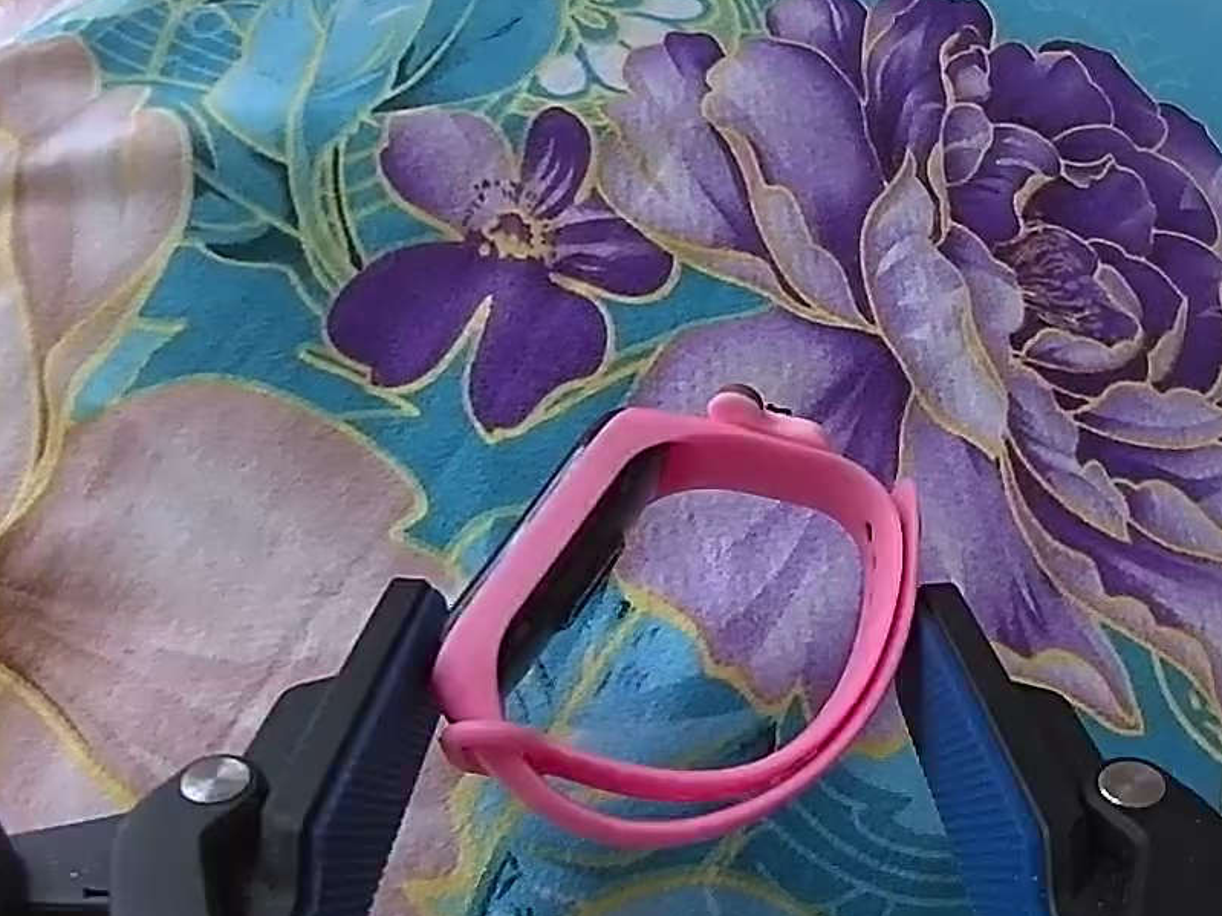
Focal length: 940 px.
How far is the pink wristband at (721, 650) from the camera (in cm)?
11.4
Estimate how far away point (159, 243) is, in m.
0.17
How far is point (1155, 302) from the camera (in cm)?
20.1
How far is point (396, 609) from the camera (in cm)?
10.4
